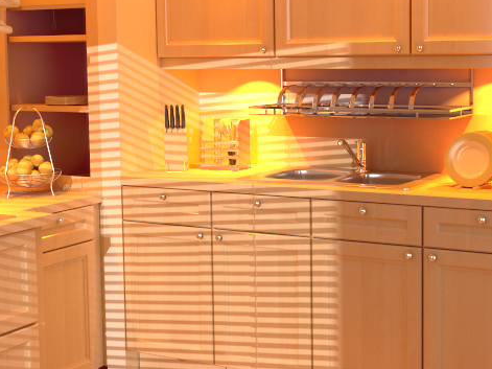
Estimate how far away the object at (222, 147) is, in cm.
415.7
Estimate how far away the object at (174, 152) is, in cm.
408.7
